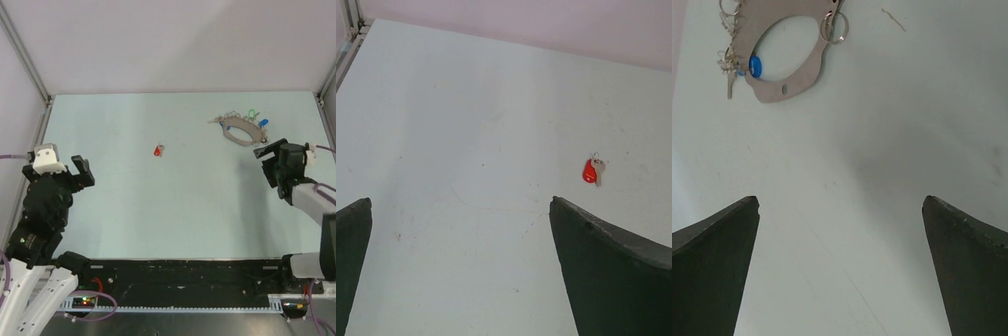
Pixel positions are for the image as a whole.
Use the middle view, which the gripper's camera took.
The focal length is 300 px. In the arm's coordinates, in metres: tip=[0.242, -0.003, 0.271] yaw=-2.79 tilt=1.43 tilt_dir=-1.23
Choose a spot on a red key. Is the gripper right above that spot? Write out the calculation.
Red key: at (590, 171)
Where the gripper would land: (443, 297)
Gap right in the picture ≈ 0.233 m
Gap up in the picture ≈ 0.194 m
Picture right, in the arm's axes = (cos(yaw), sin(yaw)) = (cos(-2.79), sin(-2.79)) = (-0.939, -0.344)
Picture up, in the arm's axes = (-sin(yaw), cos(yaw)) = (0.344, -0.939)
Move = gap right * picture right + gap up * picture up = 0.233 * (-0.939, -0.344) + 0.194 * (0.344, -0.939) = (-0.152, -0.262) m
Target = tip + move = (0.242, -0.003) + (-0.152, -0.262) = (0.090, -0.265) m
Distance to move = sqrt((-0.152)^2 + (-0.262)^2) = 0.303 m
Lined up (within 0.02 m)? 0.303 >= 0.02, so no
